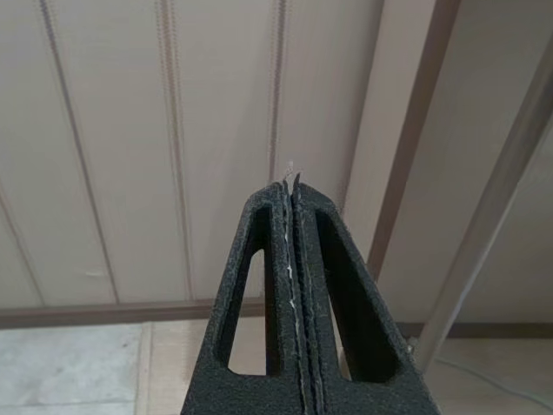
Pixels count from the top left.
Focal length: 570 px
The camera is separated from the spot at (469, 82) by 626 mm.
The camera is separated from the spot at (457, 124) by 670 mm.
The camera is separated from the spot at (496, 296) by 931 mm.
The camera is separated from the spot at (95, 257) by 844 mm.
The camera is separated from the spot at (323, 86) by 669 mm.
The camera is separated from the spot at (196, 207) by 790 mm.
